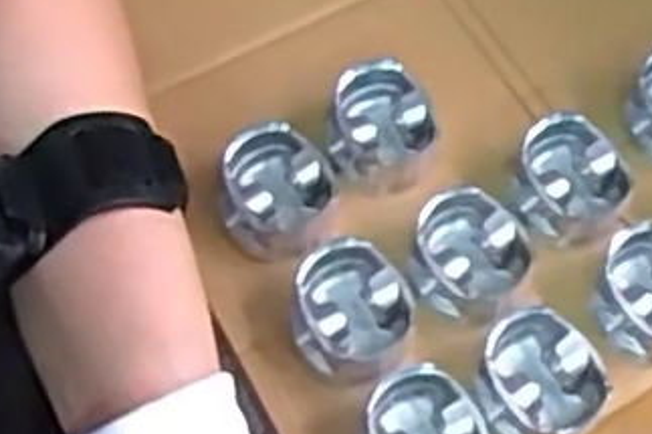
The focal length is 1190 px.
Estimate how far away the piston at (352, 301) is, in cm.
72.3
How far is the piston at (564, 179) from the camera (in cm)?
78.4
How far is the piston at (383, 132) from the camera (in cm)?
79.9
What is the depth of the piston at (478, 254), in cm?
75.2
